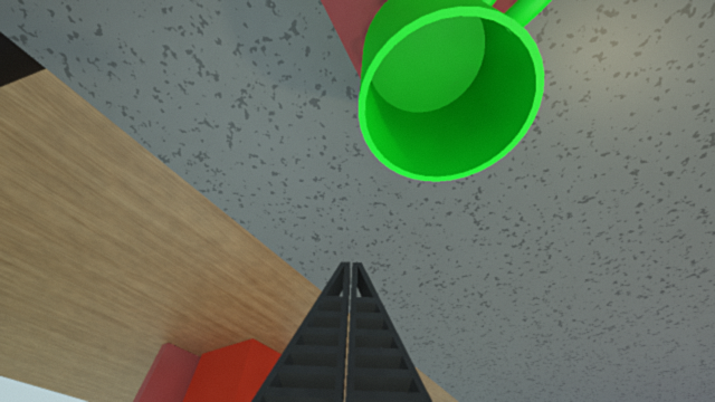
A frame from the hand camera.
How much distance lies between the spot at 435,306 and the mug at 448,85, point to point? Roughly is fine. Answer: 30 centimetres
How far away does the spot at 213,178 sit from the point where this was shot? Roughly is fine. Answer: 28 centimetres
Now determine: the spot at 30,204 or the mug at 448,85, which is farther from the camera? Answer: the spot at 30,204
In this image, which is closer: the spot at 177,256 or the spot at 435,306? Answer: the spot at 435,306
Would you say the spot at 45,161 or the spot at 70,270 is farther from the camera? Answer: the spot at 70,270
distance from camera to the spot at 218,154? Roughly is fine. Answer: 26 centimetres
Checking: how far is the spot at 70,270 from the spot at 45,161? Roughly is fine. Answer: 77 centimetres
